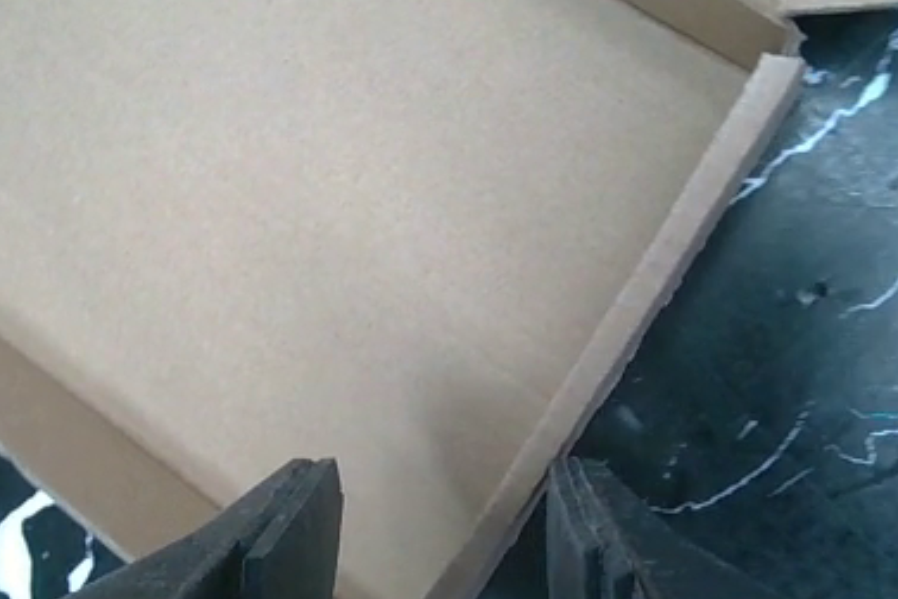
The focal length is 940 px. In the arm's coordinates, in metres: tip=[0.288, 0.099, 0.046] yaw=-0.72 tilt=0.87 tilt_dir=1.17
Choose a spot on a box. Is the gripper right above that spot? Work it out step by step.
Box: at (229, 136)
Spot straight below the gripper: (495, 449)
Offset right in the picture ≈ -0.056 m
Offset up in the picture ≈ 0.061 m
Picture right, in the arm's axes = (cos(yaw), sin(yaw)) = (cos(-0.72), sin(-0.72)) = (0.752, -0.659)
Picture up, in the arm's axes = (-sin(yaw), cos(yaw)) = (0.659, 0.752)
Move = offset right * picture right + offset up * picture up = -0.056 * (0.752, -0.659) + 0.061 * (0.659, 0.752) = (-0.002, 0.083) m
Goal = tip + move = (0.288, 0.099) + (-0.002, 0.083) = (0.286, 0.182) m
Distance to move = sqrt((-0.002)^2 + 0.083^2) = 0.083 m
Lined up (within 0.02 m)? 0.083 >= 0.02, so no
